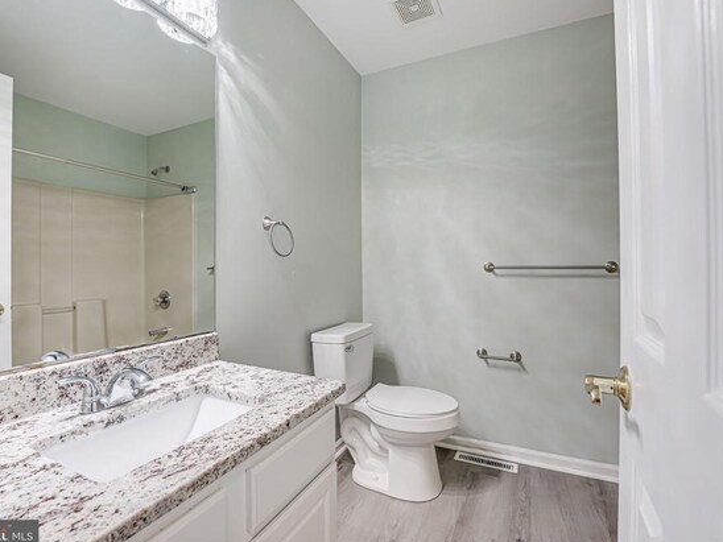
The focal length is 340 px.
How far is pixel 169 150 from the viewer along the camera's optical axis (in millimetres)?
1180

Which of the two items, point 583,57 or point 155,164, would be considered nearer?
point 155,164

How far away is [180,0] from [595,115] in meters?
1.99

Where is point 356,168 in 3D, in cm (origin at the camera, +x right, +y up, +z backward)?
(-3, 71, -232)

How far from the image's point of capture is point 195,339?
3.95ft

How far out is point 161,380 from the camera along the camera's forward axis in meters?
1.06

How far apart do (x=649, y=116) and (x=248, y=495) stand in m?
0.96

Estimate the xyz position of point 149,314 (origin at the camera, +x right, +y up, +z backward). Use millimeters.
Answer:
(-696, -143, -1131)

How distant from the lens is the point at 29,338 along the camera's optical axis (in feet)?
2.81

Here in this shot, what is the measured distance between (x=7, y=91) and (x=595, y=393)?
1446 millimetres

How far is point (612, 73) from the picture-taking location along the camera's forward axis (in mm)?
1737

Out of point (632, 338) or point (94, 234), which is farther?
point (94, 234)

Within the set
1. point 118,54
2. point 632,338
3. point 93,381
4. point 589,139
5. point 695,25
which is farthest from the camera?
point 589,139

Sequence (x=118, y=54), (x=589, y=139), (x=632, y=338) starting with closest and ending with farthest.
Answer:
(x=632, y=338) < (x=118, y=54) < (x=589, y=139)

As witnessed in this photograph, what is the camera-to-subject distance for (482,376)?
203 cm

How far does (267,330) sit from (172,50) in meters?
1.12

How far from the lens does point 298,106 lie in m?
1.76

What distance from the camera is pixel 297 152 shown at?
68.8 inches

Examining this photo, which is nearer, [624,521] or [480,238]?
[624,521]

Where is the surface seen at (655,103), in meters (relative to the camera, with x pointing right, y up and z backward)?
(0.39, 0.23, -0.44)

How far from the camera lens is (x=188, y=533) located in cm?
57

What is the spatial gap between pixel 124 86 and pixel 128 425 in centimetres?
100

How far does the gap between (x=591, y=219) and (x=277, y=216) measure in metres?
1.64
